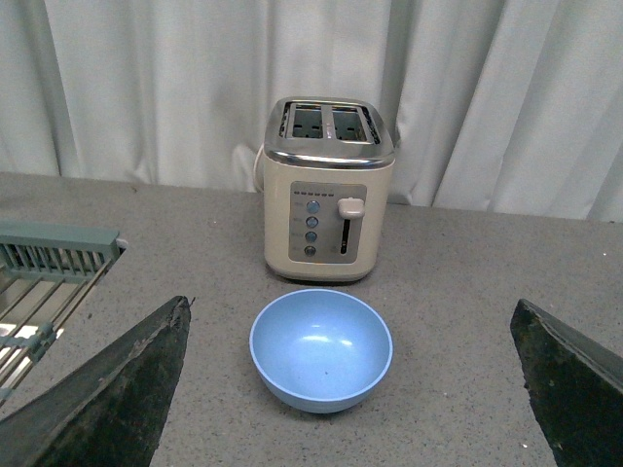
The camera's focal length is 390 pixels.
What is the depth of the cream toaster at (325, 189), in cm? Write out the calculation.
Real size: about 14.3 cm
Edge pixels: (264, 189), (387, 189)
Size in pixels = 387 - 264 = 123 px
Depth = focal length * real size / size in pixels = 390 * 14.3 / 123 = 45.3 cm
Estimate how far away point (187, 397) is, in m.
0.372
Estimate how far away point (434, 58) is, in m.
0.566
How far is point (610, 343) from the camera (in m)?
0.460
